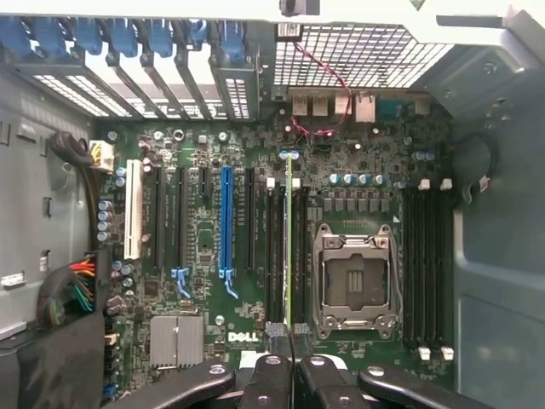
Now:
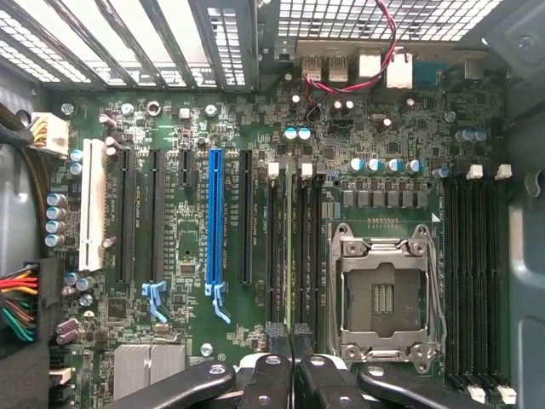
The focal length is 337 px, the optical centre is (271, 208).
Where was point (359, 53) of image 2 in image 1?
[335, 95]
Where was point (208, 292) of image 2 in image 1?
[221, 275]
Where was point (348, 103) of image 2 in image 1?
[328, 132]
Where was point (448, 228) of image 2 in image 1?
[405, 227]
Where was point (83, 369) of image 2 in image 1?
[125, 335]
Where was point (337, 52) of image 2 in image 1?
[319, 94]
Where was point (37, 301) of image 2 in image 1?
[95, 281]
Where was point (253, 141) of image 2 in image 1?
[255, 161]
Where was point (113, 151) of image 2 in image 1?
[149, 168]
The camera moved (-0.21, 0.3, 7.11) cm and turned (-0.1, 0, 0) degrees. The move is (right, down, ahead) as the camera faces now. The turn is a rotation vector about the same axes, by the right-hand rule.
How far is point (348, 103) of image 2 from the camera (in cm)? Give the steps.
In image 1: (328, 132)
Lens distortion: small
With the camera's turn undone = (328, 132) rotated by (0.1, 0, 0) degrees = (328, 131)
Parallax in y = 131 − 103 = 28 px
Pixels from centre = 131 − 208 = -77 px
Depth = (focal length × move down − pixels from centre × move ahead) / parallax = (337 × 0.3 − (-77) × 7.11) / 28 = (101.1 − (-547.47)) / 28 = 648.57 / 28 = 23.2 cm
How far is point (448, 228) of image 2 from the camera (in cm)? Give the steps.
In image 1: (405, 227)
Lens distortion: small
With the camera's turn undone = (405, 227) rotated by (0.1, 0, 0) degrees = (405, 226)
Parallax in x = 405 − 448 = -43 px
Pixels from centre = 405 − 271 = 134 px
Depth = (focal length × move right − pixels from centre × move ahead) / parallax = (337 × (-0.21) − 134 × 7.11) / (-43) = (-70.77 − 952.74) / (-43) = -1023.51 / (-43) = 23.8 cm
